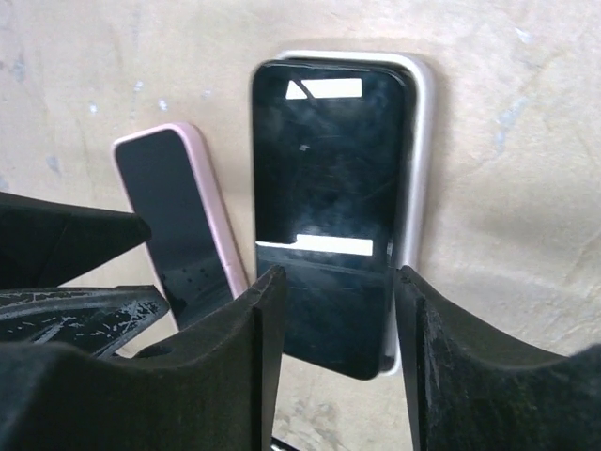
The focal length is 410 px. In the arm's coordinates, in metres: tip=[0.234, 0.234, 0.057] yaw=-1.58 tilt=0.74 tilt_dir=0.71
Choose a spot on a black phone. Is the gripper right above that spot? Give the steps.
Black phone: pixel (327, 188)
Where the gripper would land: (379, 246)
Offset right in the picture ≈ -0.024 m
Offset up in the picture ≈ 0.023 m
Picture right, in the arm's axes = (cos(yaw), sin(yaw)) = (cos(-1.58), sin(-1.58)) = (-0.009, -1.000)
Picture up, in the arm's axes = (-sin(yaw), cos(yaw)) = (1.000, -0.009)
Move = offset right × picture right + offset up × picture up = -0.024 × (-0.009, -1.000) + 0.023 × (1.000, -0.009) = (0.023, 0.024) m
Goal = tip + move = (0.234, 0.234) + (0.023, 0.024) = (0.257, 0.258) m
Distance to move = √(0.023² + 0.024²) = 0.033 m
Lined up (within 0.02 m)? 0.033 ≥ 0.02, so no
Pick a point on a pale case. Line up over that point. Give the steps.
Pale case: pixel (419, 169)
Where the gripper would land: (379, 246)
Offset right in the picture ≈ 0.013 m
Offset up in the picture ≈ 0.033 m
Picture right, in the arm's axes = (cos(yaw), sin(yaw)) = (cos(-1.58), sin(-1.58)) = (-0.009, -1.000)
Picture up, in the arm's axes = (-sin(yaw), cos(yaw)) = (1.000, -0.009)
Move = offset right × picture right + offset up × picture up = 0.013 × (-0.009, -1.000) + 0.033 × (1.000, -0.009) = (0.033, -0.013) m
Goal = tip + move = (0.234, 0.234) + (0.033, -0.013) = (0.267, 0.221) m
Distance to move = √(0.033² + (-0.013)²) = 0.035 m
Lined up already (within 0.02 m)? 0.035 ≥ 0.02, so no
